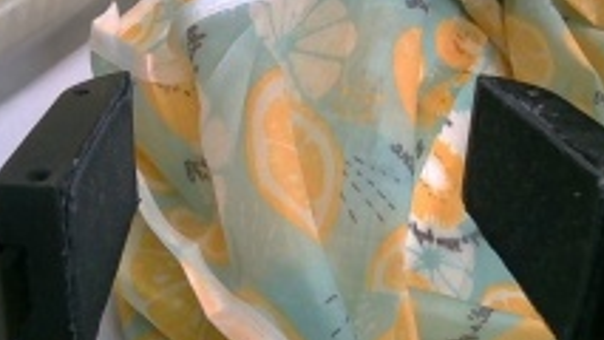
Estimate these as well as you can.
What distance is the spot at <304, 228> from the camera at? A rough figure will do.
Answer:
Estimated at 13 cm.
What's the distance between the spot at <463, 324> and the spot at <304, 75>? A rough figure will do.
Answer:
Looks like 8 cm.
Report the point-to-point distance between the spot at <86, 242> and the spot at <353, 174>. A rough figure will do.
Answer:
8 cm
From where this photo was taken, how far away is the spot at <86, 242>? A rough figure will do.
Answer:
I'd say 8 cm.
Depth reading at the spot at <463, 324>? A rough figure will do.
Answer:
Estimated at 18 cm.
how far between the spot at <299, 75> and the spot at <418, 21>
A rough figure will do.
Answer:
Just about 4 cm.
Depth of the spot at <353, 174> from the viewer? A rough figure will do.
Answer:
Approximately 15 cm.
What's the depth of the spot at <304, 75> in this frame? A rough figure will do.
Answer:
Estimated at 16 cm.
